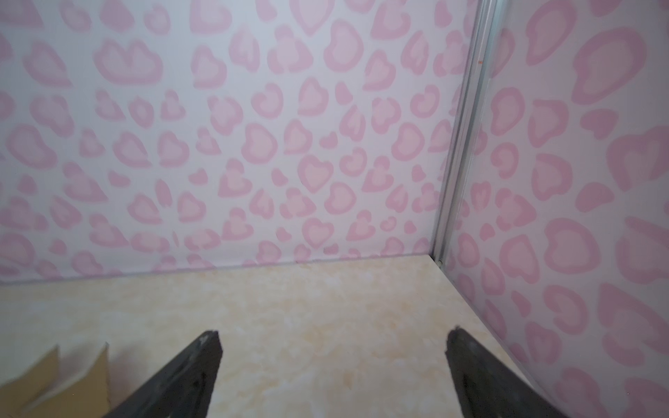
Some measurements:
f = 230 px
> Where is the cardboard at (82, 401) relative to my fingertips, in my own frame? [metres] Just the number. Count left and down and forward as positive.
(0.286, 0.213, 0.082)
